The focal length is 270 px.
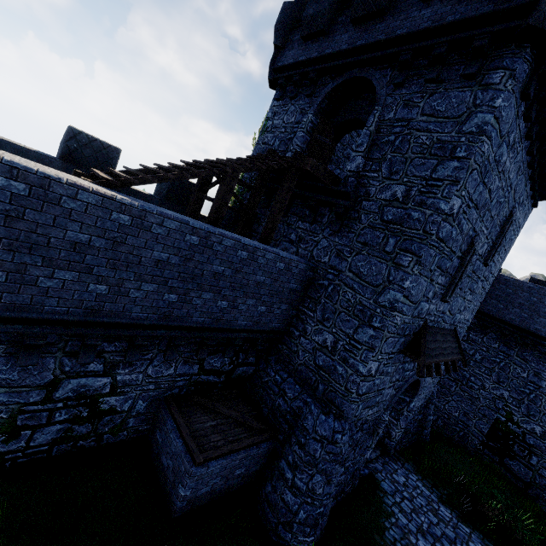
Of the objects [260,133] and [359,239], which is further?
[260,133]

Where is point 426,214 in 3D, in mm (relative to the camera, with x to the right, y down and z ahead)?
(4140, -1571, 7340)

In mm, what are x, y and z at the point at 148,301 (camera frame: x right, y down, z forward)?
(-2840, 649, 6203)

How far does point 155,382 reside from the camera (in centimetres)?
778

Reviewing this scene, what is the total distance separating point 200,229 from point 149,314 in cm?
230

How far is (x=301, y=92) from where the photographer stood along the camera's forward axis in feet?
38.9

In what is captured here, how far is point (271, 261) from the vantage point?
811 cm

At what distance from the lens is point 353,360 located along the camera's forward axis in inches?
315

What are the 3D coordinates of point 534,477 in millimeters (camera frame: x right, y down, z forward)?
(13956, 10905, 14570)

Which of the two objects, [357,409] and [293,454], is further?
[357,409]

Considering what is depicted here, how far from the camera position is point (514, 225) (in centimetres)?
1209

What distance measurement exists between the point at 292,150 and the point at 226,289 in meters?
7.03

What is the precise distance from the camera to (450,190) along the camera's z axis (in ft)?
23.4

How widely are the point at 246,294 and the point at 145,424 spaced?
4.91 meters

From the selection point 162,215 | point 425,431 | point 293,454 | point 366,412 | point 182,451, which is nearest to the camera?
point 162,215

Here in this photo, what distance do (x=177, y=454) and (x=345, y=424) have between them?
4.74 m

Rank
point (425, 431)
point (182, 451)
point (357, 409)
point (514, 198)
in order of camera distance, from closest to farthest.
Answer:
point (182, 451) < point (357, 409) < point (514, 198) < point (425, 431)

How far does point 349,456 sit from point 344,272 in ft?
19.6

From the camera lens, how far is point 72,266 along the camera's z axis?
5.05 meters

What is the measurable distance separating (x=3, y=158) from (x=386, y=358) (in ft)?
31.1

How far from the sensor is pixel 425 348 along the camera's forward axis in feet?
28.5

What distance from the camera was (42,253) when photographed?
4707mm

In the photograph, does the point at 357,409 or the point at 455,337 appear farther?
the point at 455,337
